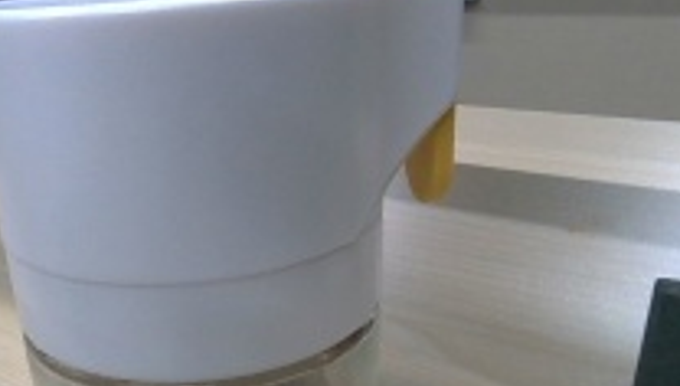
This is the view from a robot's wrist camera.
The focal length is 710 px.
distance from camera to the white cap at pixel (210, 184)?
approx. 10 cm

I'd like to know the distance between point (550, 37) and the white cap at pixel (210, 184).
approx. 173 cm

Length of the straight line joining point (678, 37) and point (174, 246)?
approx. 167 cm

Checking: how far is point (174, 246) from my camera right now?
approx. 10 cm

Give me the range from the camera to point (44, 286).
approx. 11 cm

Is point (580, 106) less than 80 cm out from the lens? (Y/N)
N

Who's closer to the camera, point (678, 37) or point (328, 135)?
point (328, 135)

